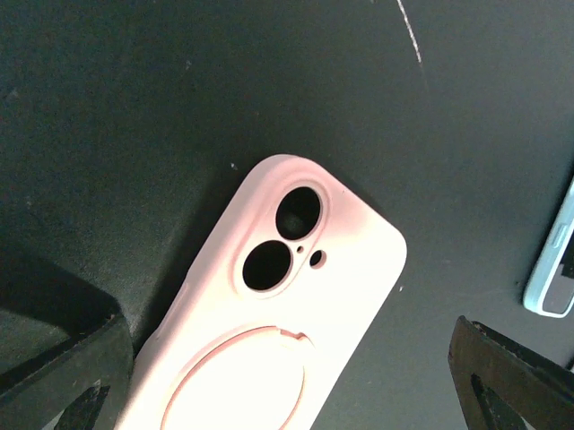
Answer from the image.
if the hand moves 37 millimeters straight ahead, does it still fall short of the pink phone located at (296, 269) No.
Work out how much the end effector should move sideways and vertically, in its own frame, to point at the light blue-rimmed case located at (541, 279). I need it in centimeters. right by 17.1, down by 7.0
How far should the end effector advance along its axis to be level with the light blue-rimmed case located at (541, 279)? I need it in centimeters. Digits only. 12.7
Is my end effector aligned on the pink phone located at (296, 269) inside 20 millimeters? Yes.
